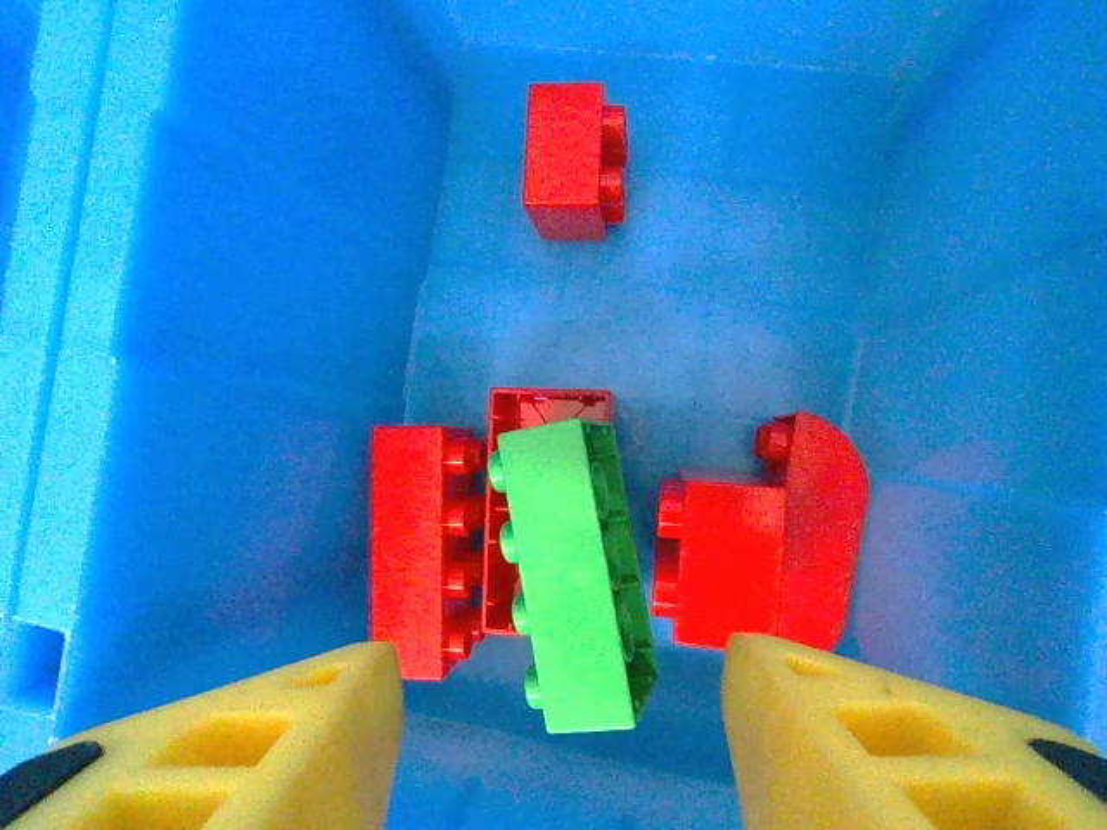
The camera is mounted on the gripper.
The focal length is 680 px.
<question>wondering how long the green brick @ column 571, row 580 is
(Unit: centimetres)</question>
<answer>The maximum extent of the green brick @ column 571, row 580 is roughly 6.5 cm.</answer>
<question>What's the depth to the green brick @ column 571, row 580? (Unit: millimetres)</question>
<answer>The green brick @ column 571, row 580 lies at roughly 139 mm from the camera.</answer>
